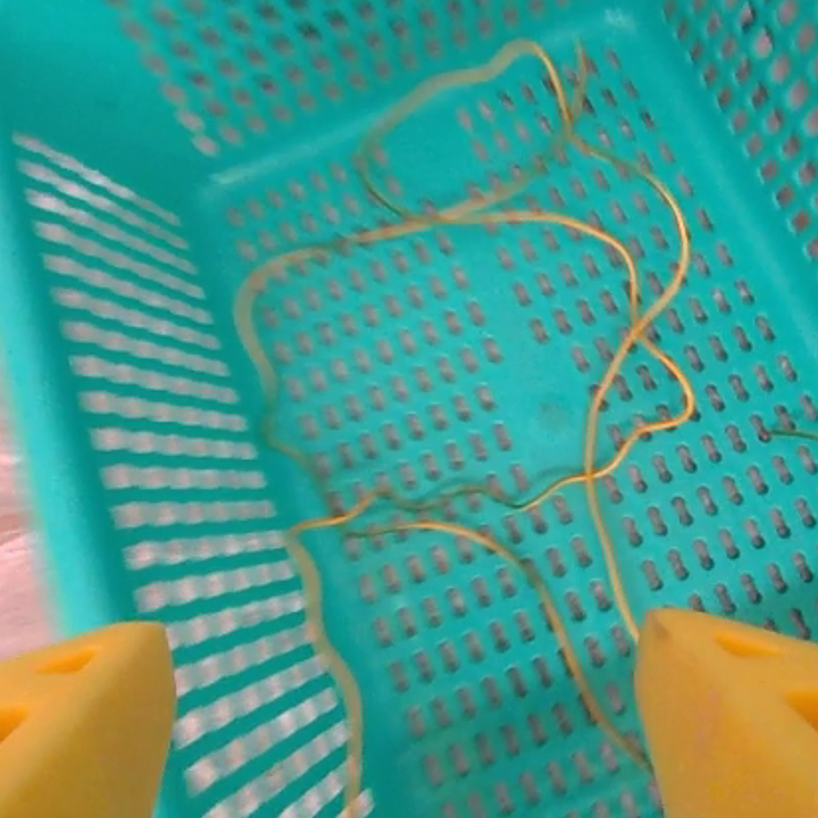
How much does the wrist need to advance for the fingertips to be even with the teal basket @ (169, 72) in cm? 21.1 centimetres
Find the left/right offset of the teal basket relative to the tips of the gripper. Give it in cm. 7.7 centimetres to the left
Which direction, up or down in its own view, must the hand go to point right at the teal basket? up
